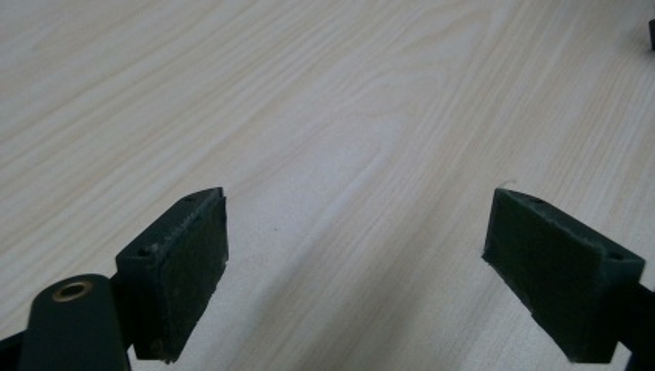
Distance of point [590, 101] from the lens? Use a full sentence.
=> Along the camera's viewing axis, point [590, 101] is 171 mm out.
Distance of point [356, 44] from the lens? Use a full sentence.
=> Along the camera's viewing axis, point [356, 44] is 190 mm out.
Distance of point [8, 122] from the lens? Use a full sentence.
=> Along the camera's viewing axis, point [8, 122] is 165 mm out.
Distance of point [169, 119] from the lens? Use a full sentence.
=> Along the camera's viewing axis, point [169, 119] is 165 mm out.
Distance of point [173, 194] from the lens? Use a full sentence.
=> Along the camera's viewing axis, point [173, 194] is 146 mm out.
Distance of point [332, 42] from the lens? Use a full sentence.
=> Along the camera's viewing axis, point [332, 42] is 191 mm out.
